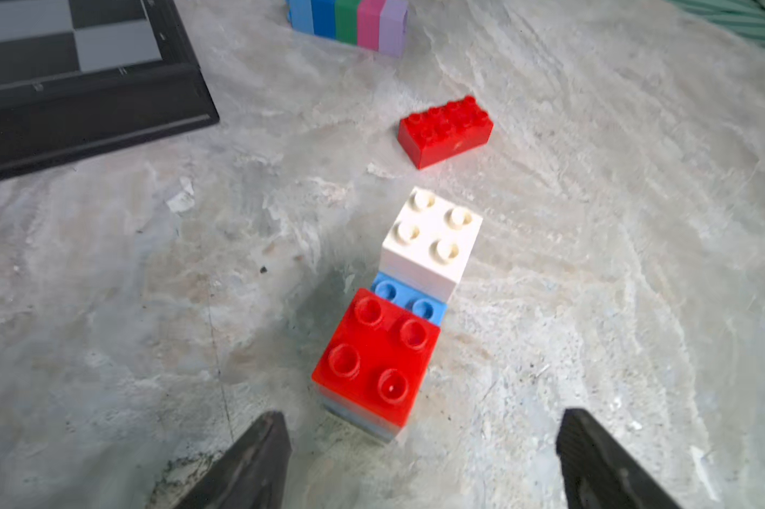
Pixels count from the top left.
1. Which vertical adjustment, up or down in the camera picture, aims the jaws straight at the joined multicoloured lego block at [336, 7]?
up
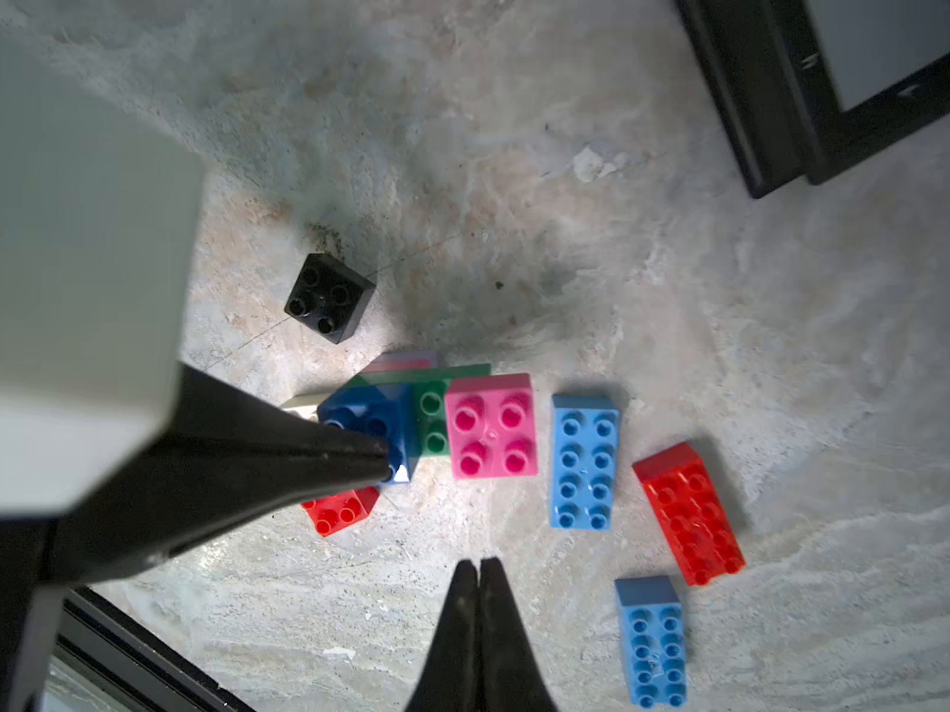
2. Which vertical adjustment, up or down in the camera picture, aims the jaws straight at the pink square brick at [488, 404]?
up
